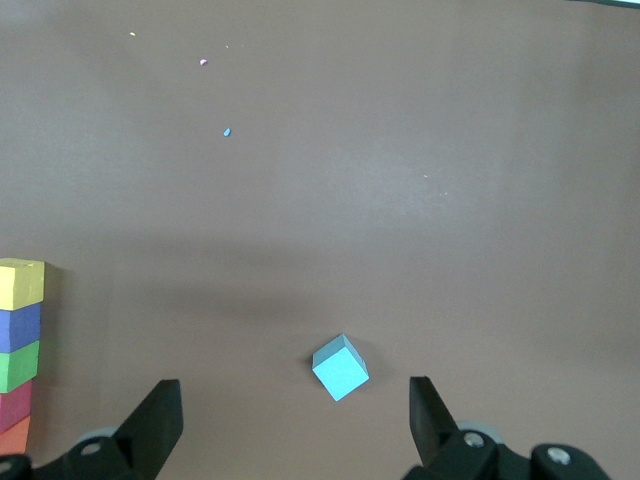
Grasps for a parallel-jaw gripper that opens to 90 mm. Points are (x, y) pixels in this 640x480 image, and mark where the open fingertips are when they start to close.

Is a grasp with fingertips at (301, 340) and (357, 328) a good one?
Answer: No

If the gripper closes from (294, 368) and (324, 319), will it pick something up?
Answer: No

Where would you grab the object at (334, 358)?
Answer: [[323, 388], [355, 339]]

